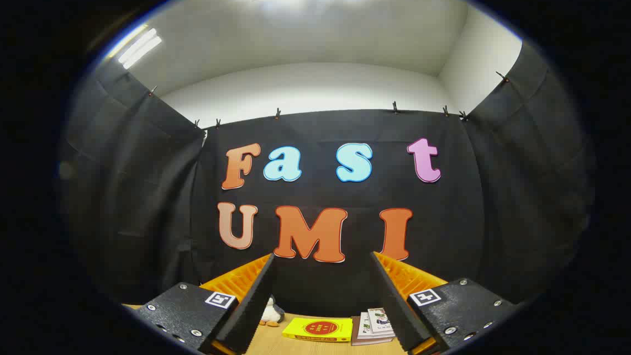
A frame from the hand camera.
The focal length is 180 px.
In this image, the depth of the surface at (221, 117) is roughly 1.684 m.
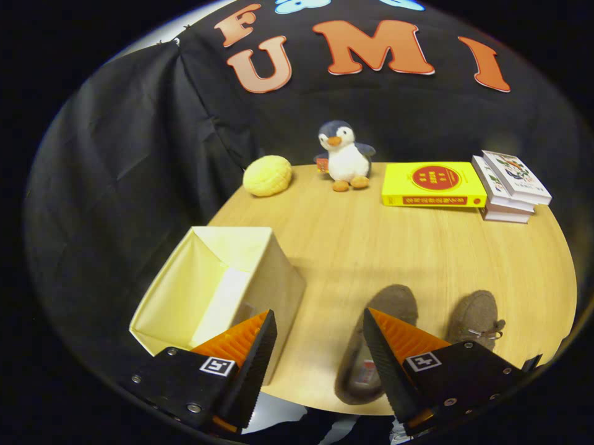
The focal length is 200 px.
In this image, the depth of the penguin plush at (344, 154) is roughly 0.531 m.
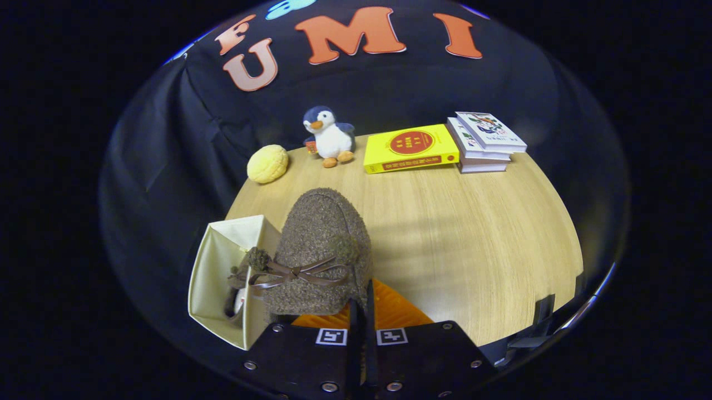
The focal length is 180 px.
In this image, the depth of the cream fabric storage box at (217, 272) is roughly 0.288 m.
